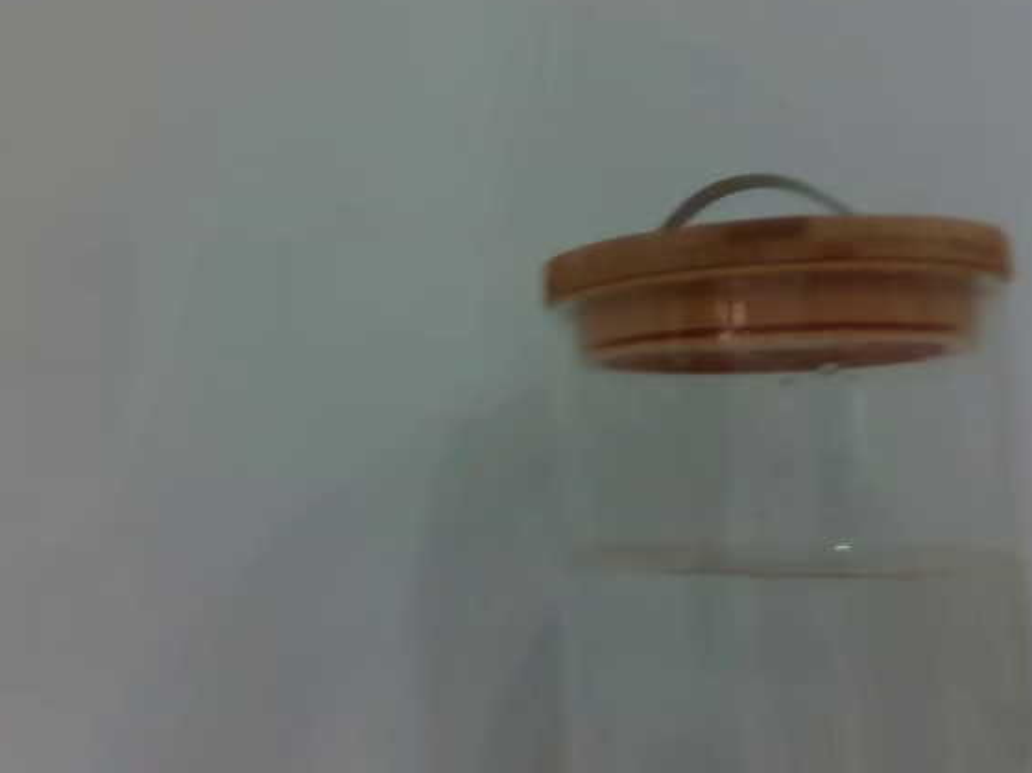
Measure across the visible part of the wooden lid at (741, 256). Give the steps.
Physical size ≈ 13.4 cm
Edges: (547, 268), (1006, 240)
Size in pixels = √((1006 - 547)² + (268 - 240)²) = 460 px
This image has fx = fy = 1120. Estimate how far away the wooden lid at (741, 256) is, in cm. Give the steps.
Distance from the camera = focal length × physical size / size in pixels = 1120 × 13.4 / 460 = 32.6 cm
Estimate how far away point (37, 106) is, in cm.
49.0
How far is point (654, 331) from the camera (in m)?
0.338
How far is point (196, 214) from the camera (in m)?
0.483
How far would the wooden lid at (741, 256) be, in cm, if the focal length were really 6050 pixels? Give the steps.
Distance from the camera = focal length × physical size / size in pixels = 6050 × 13.4 / 460 = 176.2 cm
